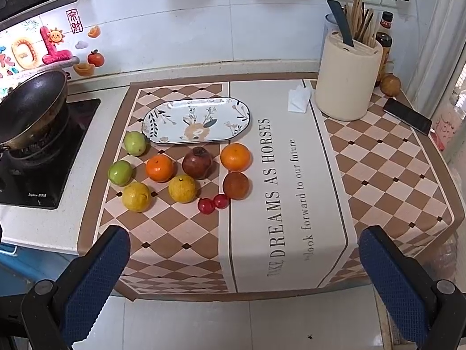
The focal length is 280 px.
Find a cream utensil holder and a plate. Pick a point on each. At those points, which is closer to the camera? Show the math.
Cream utensil holder: pixel (349, 71), depth ≈ 60.8 cm
Plate: pixel (190, 120), depth ≈ 72.5 cm
Compare the depths: 60.8 < 72.5
Closer: cream utensil holder
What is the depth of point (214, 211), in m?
0.556
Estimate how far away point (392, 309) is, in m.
0.071
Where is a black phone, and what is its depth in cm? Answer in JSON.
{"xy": [418, 121], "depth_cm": 70.2}
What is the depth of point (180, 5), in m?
0.684
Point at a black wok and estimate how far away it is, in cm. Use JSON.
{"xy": [23, 116], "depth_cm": 67.5}
